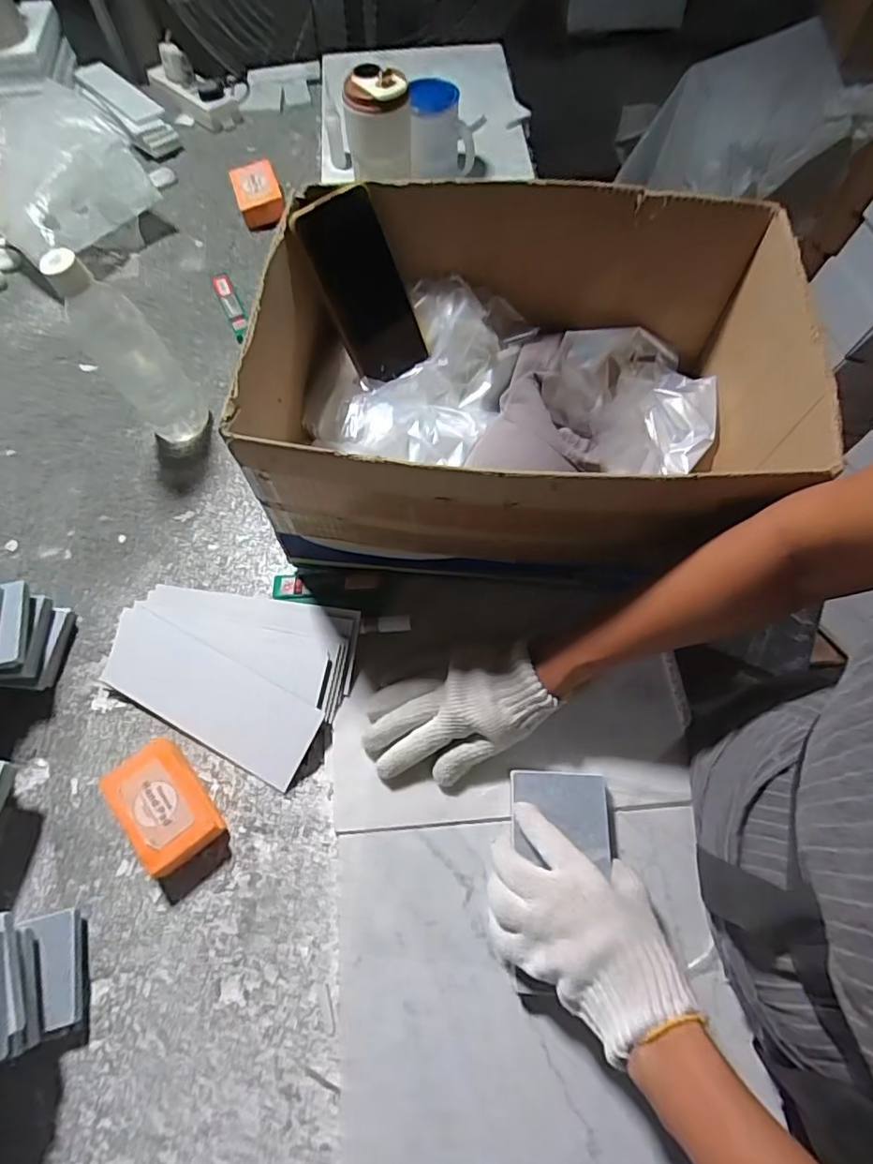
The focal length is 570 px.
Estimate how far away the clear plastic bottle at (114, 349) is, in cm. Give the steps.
Edge pixels: (47, 251), (200, 437)
Real size ≈ 24.2 cm
Apparent size = √((200 - 47)² + (437 - 251)²) = 241 px
Depth = focal length × real size / apparent size = 570 × 24.2 / 241 = 57.2 cm
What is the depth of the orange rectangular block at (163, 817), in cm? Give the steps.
Edge pixels: (126, 758), (192, 859)
Real size ≈ 10.0 cm
Apparent size = √((192 - 126)² + (859 - 758)²) = 121 px
Depth = focal length × real size / apparent size = 570 × 10.0 / 121 = 47.1 cm
